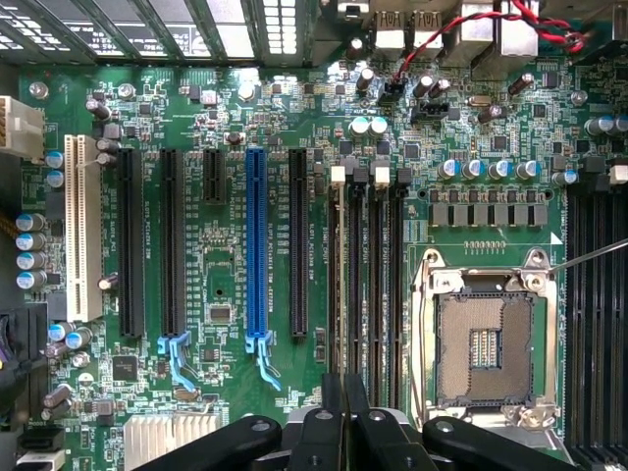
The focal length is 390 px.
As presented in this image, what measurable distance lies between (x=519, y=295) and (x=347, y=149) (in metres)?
0.117

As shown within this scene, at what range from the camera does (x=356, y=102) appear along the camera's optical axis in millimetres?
196

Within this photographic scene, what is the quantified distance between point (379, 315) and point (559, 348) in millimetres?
99

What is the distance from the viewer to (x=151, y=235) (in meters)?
0.193

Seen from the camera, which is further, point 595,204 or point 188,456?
point 595,204

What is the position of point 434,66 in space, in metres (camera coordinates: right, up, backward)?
(0.062, 0.089, -0.196)

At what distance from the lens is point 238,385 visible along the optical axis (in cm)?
19.6

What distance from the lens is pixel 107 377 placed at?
19.3cm

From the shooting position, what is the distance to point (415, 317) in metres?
0.198

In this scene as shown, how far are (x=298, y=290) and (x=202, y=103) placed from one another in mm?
106

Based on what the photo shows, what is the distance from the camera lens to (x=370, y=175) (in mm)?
192

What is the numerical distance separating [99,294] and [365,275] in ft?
0.431

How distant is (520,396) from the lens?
0.201 metres

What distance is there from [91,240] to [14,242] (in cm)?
4.1

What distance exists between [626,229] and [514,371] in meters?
0.095

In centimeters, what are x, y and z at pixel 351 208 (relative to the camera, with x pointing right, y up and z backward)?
(1.9, 1.6, -19.5)

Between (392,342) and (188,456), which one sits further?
(392,342)

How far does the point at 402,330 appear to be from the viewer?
197mm

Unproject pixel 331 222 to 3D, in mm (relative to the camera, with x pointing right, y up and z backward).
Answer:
(9, 9, -196)

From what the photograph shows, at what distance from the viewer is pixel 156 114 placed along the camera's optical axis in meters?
0.192
